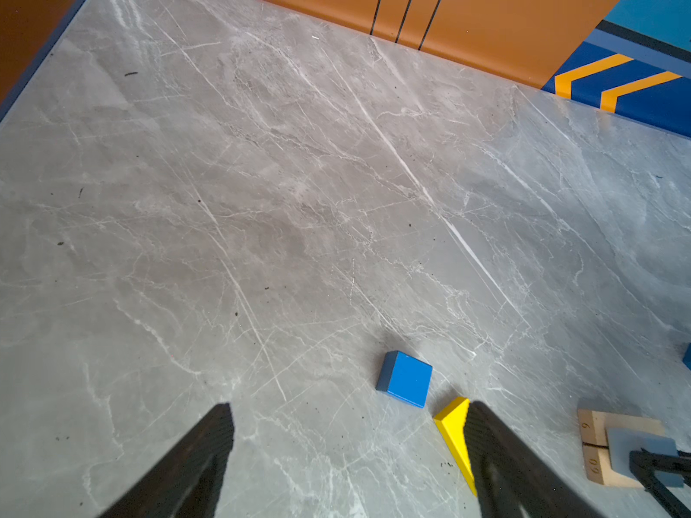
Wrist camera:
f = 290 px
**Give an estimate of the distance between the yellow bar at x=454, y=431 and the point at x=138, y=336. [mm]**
249

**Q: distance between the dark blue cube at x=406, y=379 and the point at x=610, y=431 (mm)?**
191

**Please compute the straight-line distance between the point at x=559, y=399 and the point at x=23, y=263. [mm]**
455

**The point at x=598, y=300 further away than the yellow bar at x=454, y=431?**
yes

